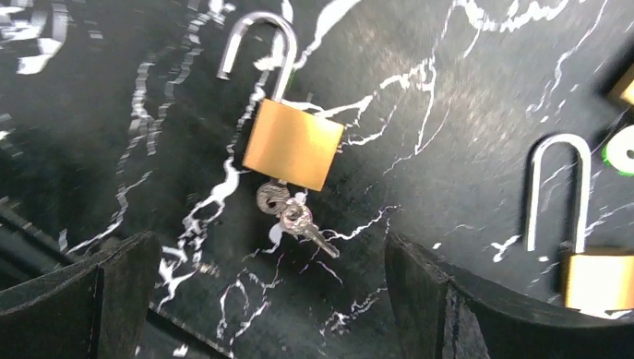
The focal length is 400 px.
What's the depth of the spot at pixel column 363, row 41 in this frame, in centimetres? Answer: ~17.5cm.
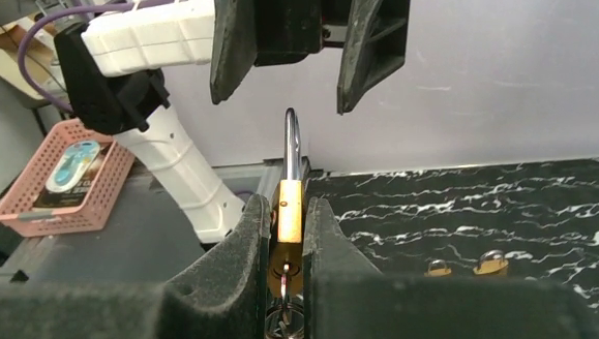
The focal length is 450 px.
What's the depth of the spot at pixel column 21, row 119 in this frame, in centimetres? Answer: ~267.0cm.
